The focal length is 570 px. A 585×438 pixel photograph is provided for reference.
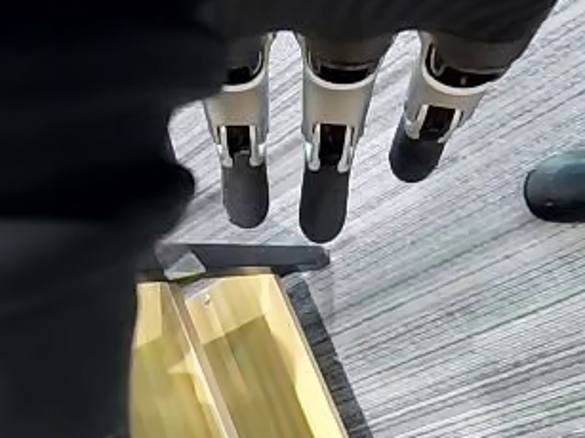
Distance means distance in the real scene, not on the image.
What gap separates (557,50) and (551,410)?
1.157ft

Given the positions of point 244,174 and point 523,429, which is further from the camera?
point 523,429

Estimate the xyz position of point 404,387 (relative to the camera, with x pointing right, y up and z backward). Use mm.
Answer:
(125, -188, -625)

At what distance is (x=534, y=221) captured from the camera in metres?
0.57

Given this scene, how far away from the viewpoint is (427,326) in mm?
617

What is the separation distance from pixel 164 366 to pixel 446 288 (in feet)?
1.05

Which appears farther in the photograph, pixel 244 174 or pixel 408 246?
pixel 408 246

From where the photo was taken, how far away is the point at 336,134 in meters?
0.16

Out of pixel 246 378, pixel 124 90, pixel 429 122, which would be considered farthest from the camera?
pixel 246 378

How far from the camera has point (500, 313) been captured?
23.00 inches

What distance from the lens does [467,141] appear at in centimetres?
60.5

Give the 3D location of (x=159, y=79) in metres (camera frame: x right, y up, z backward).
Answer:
(-0.012, 0.012, -0.051)

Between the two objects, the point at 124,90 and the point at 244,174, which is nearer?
the point at 124,90

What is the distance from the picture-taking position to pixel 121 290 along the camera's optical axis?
0.180ft

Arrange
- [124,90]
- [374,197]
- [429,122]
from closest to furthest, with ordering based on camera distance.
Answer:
[124,90] → [429,122] → [374,197]

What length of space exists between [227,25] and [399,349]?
599 mm

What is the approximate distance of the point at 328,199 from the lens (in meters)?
0.19

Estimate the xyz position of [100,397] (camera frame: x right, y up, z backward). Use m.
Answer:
(-0.019, -0.018, -0.055)

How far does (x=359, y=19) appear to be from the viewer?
0.08m

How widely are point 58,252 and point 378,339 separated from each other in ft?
2.04

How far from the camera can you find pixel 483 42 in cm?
10.0

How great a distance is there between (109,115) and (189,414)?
0.41 m

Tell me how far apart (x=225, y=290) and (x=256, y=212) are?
412 mm
